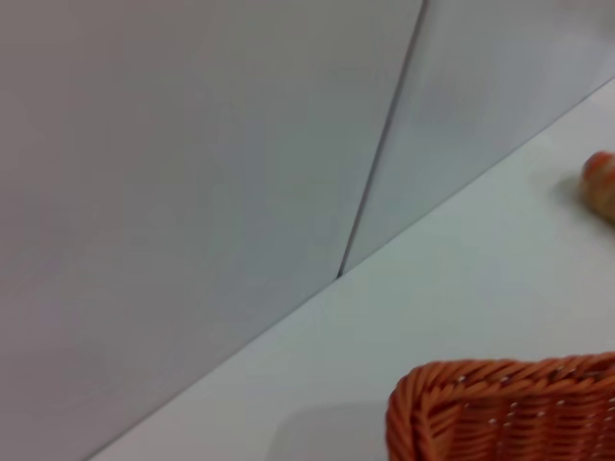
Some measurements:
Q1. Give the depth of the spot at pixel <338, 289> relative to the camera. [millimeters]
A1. About 363 mm

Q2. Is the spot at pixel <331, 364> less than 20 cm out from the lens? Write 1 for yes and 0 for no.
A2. 0

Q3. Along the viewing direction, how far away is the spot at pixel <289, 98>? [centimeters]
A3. About 21.3 cm

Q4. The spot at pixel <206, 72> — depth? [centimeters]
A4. About 17.4 cm

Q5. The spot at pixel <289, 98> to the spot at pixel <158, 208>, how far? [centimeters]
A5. About 6.2 cm

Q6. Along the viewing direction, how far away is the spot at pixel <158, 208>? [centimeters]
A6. About 19.5 cm

